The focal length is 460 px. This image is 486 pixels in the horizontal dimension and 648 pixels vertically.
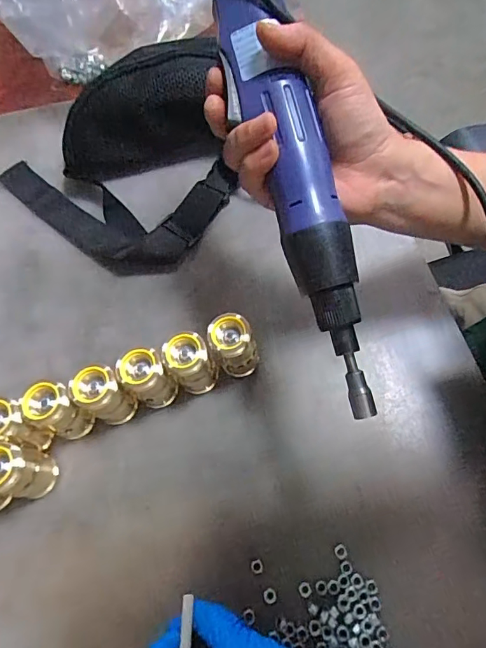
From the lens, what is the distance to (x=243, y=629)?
0.955 ft

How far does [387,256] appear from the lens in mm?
430

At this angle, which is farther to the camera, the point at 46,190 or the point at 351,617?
the point at 46,190

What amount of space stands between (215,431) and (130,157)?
28.7 centimetres

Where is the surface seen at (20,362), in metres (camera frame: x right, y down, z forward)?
(-0.197, 0.032, 0.428)

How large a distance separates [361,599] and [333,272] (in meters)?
0.221

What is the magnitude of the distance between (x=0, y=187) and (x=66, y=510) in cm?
32.4

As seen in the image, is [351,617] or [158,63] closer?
[351,617]

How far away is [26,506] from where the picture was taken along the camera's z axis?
1.207 feet

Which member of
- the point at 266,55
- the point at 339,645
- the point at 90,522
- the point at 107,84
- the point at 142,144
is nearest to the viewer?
the point at 266,55

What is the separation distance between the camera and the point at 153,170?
19.01 inches

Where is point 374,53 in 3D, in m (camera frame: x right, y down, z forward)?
(0.453, -0.933, 1.493)

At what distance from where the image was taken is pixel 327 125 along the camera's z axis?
0.255m

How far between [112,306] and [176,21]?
1.136ft

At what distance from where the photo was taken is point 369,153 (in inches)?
9.94

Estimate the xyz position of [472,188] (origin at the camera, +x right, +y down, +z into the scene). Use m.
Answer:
(0.146, -0.087, 0.278)

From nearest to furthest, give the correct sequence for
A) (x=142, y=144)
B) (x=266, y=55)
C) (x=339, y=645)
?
1. (x=266, y=55)
2. (x=339, y=645)
3. (x=142, y=144)

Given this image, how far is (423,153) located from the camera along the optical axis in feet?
0.859

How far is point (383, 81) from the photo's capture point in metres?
1.538

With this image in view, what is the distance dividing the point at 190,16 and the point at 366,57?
121.1 cm

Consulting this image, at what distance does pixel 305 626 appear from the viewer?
0.312m

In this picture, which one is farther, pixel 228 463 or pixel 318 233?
pixel 228 463

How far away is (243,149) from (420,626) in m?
0.315
